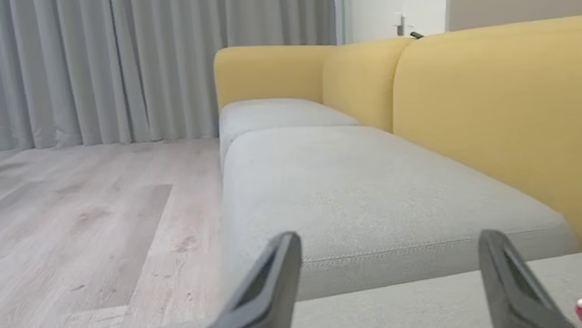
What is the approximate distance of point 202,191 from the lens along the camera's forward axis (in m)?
2.209

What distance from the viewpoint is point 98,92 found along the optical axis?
11.732 feet

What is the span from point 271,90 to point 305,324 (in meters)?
2.642

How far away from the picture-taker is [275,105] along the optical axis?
7.651 feet

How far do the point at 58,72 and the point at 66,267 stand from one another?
2.444 metres

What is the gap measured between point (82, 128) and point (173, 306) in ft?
9.038

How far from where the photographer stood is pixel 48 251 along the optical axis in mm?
1607

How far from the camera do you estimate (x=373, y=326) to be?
0.345 metres

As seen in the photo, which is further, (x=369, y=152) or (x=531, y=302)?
(x=369, y=152)

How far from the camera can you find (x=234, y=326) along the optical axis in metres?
0.076

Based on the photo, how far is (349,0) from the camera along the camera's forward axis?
10.727ft

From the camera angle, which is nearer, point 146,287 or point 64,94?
point 146,287

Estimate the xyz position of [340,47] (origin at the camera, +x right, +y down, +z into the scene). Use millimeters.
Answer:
(287, -653, 2576)

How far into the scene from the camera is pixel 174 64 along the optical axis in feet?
11.843

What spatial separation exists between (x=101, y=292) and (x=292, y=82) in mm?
1894

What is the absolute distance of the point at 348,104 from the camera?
219.9 centimetres

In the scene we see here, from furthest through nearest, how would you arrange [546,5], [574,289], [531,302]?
1. [546,5]
2. [574,289]
3. [531,302]

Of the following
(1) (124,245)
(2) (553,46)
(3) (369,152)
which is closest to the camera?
(2) (553,46)

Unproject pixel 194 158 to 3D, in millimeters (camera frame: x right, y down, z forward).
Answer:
(-584, -29, 2993)

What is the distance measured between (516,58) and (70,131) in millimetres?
3375

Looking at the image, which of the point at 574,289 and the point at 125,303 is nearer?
the point at 574,289

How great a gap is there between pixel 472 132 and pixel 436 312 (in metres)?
0.830

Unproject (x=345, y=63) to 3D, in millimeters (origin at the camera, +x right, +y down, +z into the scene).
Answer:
(275, -496, 2265)
